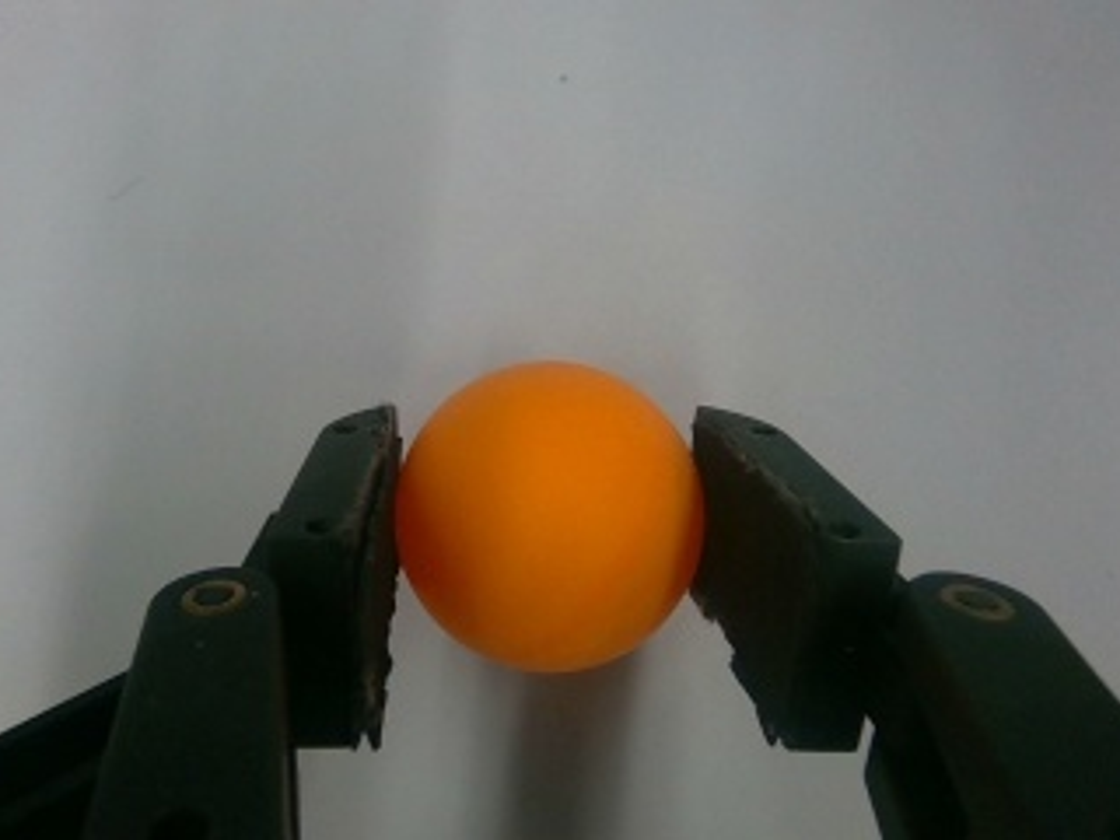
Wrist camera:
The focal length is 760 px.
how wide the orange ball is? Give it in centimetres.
3
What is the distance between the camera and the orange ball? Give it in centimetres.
7
